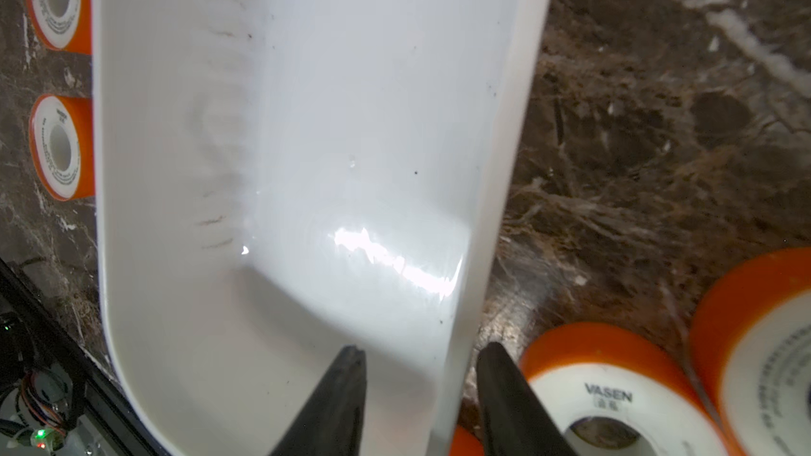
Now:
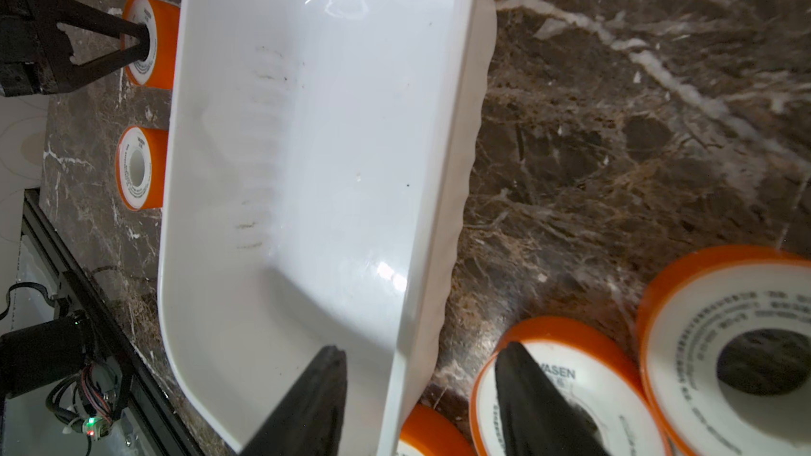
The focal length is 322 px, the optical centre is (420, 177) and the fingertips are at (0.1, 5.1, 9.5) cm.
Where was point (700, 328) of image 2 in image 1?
[793, 350]
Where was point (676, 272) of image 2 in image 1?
[752, 280]
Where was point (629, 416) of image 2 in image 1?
[694, 442]
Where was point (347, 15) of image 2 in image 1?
out of view
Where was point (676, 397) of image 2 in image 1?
[755, 424]
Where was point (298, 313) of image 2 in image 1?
[284, 319]
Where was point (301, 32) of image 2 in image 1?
out of view
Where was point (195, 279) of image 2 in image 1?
[153, 291]
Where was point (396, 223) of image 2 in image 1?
[406, 217]
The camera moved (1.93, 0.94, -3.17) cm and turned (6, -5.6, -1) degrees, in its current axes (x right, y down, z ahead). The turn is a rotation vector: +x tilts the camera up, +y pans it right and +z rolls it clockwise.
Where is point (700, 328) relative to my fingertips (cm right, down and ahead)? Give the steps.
Same point in image 1: (793, 350)
Lens distortion: small
Corrected for the turn = (793, 350) rotated by (-6, 5.6, 1) degrees = (906, 434)
Shift in x = 906 - 700 = 206 px
Pixels from centre = 906 - 420 = 486 px
Depth = (focal length × move right - pixels from centre × move ahead) / shift = (322 × 1.93 - 486 × (-3.17)) / 206 = (621.46 - (-1540.62)) / 206 = 2162.08 / 206 = 10.5 cm
Right of the camera ≈ 9.2 cm
Down from the camera ≈ 4.6 cm
Offset = (right, down, depth) - fingertips = (9.2, 4.6, 10.5) - (0.1, 5.1, 9.5) = (9.1, -0.5, 1.0) cm
Between the fingers? no
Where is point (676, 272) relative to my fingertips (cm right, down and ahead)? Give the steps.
Same point in image 1: (752, 280)
Lens distortion: small
Corrected for the turn = (752, 280) rotated by (-6, 5.6, 1) degrees = (840, 341)
Shift in x = 840 - 676 = 164 px
Pixels from centre = 840 - 420 = 420 px
Depth = (focal length × move right - pixels from centre × move ahead) / shift = (322 × 1.93 - 420 × (-3.17)) / 164 = (621.46 - (-1331.4)) / 164 = 1952.86 / 164 = 11.9 cm
Right of the camera ≈ 9.5 cm
Down from the camera ≈ 3.3 cm
Offset = (right, down, depth) - fingertips = (9.5, 3.3, 11.9) - (0.1, 5.1, 9.5) = (9.4, -1.8, 2.4) cm
Between the fingers? no
